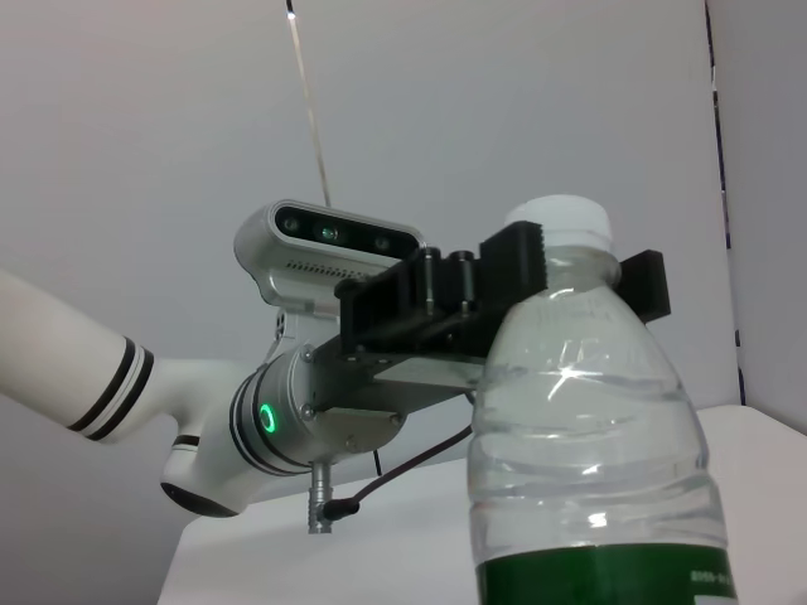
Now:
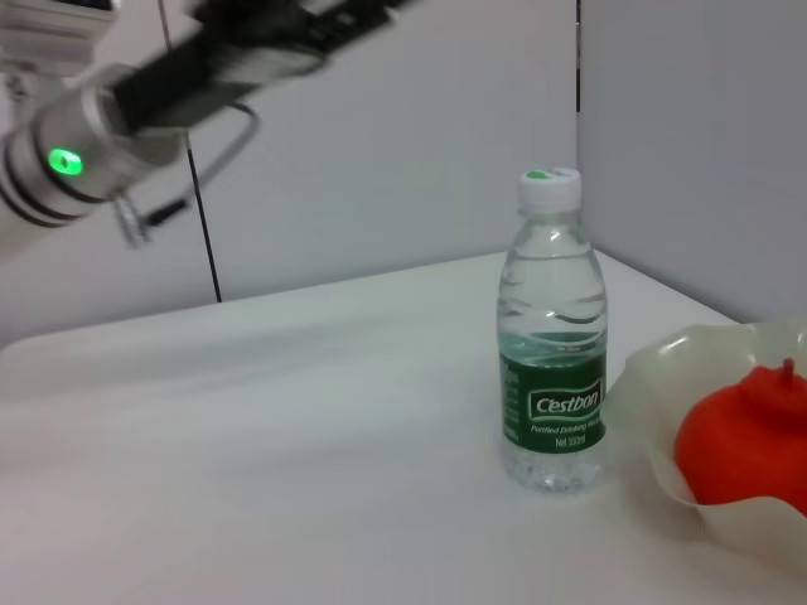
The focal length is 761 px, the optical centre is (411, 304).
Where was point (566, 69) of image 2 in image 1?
[715, 233]
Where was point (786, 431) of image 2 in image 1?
out of view
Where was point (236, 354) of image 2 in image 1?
[396, 535]
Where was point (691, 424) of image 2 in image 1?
out of view
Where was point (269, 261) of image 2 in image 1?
[424, 432]
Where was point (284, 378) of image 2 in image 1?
[444, 564]
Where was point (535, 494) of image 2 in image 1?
out of view
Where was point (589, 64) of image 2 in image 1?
[739, 228]
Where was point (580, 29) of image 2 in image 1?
[726, 194]
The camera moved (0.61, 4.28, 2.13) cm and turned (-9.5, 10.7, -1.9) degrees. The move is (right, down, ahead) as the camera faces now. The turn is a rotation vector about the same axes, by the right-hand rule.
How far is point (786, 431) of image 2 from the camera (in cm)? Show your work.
Match in image 1: out of view, so can't triangulate
Depth by eye: about 38.2 cm
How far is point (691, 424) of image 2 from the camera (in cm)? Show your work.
Match in image 1: out of view, so can't triangulate
Depth by eye: about 41.7 cm
